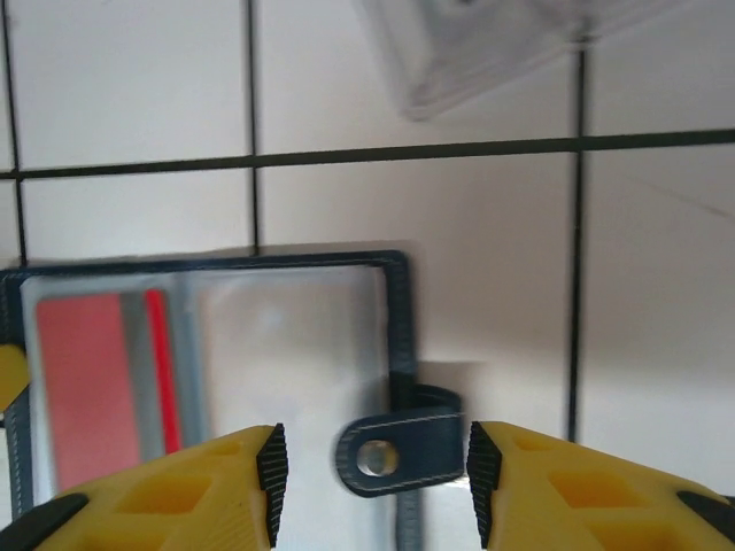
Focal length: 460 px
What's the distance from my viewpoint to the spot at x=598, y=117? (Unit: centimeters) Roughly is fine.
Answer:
Roughly 12 cm.
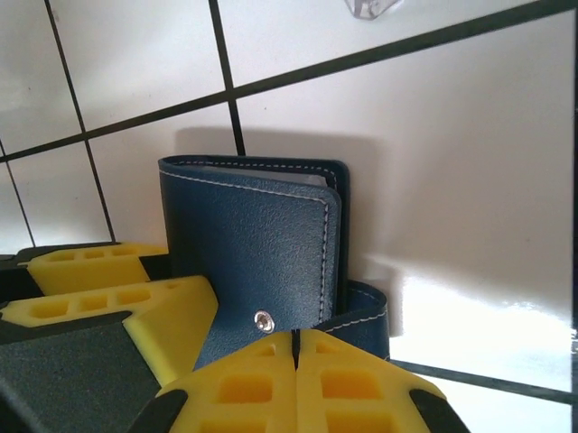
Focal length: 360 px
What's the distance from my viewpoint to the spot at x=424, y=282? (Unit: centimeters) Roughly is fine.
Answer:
Roughly 11 cm.
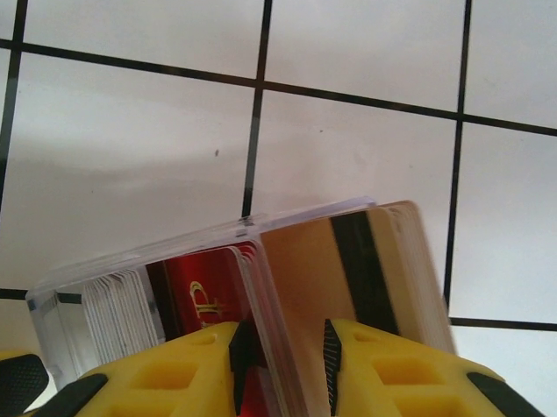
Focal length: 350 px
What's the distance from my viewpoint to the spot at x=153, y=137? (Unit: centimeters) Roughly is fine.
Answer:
Roughly 15 cm.
